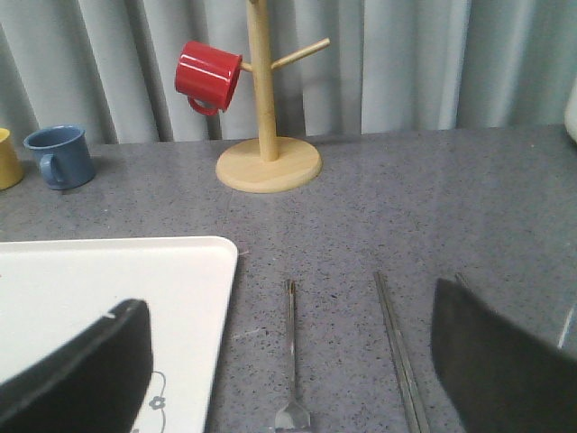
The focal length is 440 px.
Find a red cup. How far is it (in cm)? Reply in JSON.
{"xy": [207, 69], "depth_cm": 52.6}
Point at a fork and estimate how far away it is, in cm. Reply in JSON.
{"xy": [293, 419], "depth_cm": 31.4}
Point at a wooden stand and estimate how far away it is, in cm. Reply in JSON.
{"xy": [271, 162], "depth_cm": 61.4}
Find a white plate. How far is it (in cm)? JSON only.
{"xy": [59, 284], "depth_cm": 44.1}
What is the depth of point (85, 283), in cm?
44.1
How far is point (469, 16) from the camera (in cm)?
61.4
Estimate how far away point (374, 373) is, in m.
0.342
